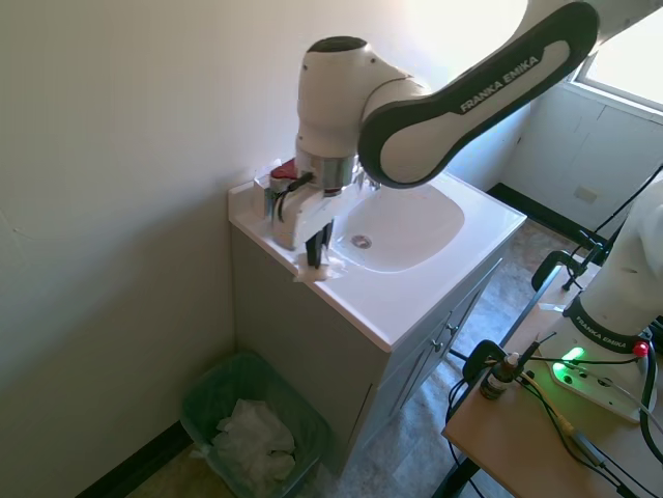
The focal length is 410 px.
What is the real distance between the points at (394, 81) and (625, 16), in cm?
23.4
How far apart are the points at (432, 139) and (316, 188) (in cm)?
18.8
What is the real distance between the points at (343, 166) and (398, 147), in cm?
12.9
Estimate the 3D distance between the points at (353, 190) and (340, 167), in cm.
12.5
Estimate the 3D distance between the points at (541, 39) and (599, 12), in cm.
6.6
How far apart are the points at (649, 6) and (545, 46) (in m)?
0.12
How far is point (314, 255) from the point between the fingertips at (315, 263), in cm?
2.9
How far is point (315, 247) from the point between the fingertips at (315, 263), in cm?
5.1
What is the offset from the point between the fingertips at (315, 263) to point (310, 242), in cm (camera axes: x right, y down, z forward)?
-0.7, -3.5, -4.4
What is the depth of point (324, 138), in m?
0.51
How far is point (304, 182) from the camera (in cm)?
53.6
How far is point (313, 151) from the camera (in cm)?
52.4
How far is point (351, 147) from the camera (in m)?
0.53
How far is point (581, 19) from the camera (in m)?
0.38
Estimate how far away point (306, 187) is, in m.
0.55
